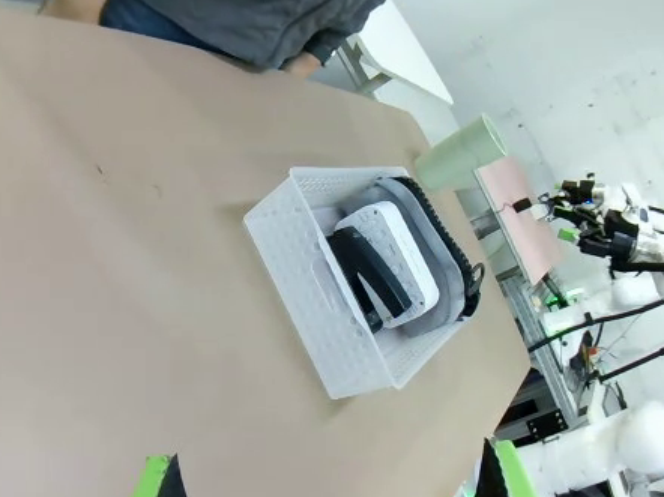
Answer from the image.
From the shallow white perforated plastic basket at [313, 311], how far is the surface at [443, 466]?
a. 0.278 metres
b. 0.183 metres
a.
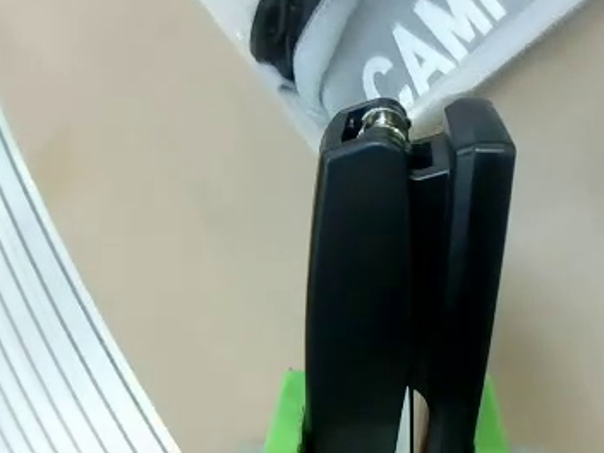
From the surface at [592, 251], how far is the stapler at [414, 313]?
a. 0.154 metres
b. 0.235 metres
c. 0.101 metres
b.
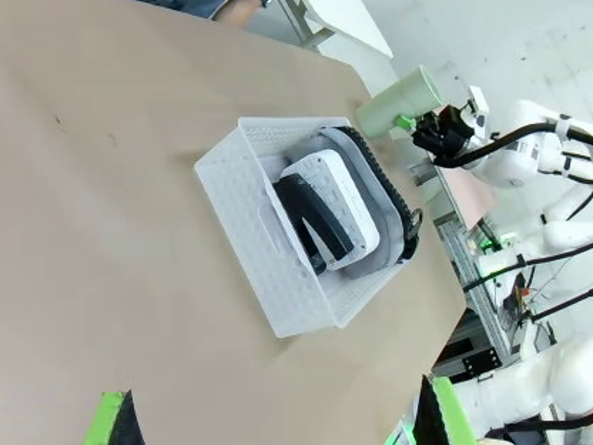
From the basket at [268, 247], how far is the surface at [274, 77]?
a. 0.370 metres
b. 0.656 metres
a.
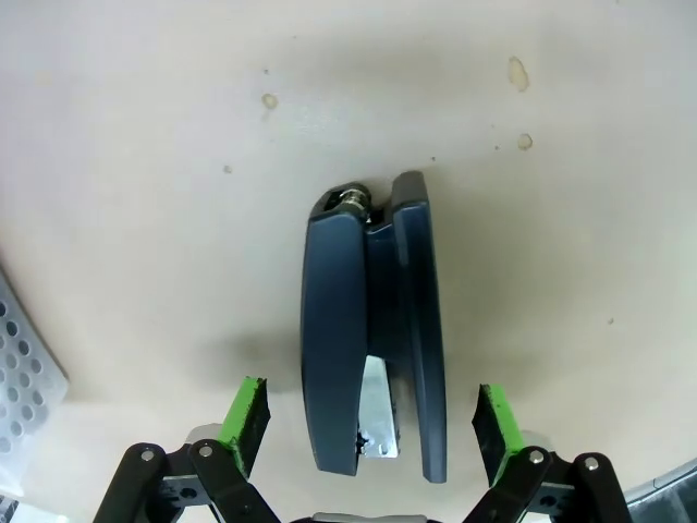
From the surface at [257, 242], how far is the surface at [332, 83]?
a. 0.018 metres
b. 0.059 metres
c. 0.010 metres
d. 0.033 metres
b.
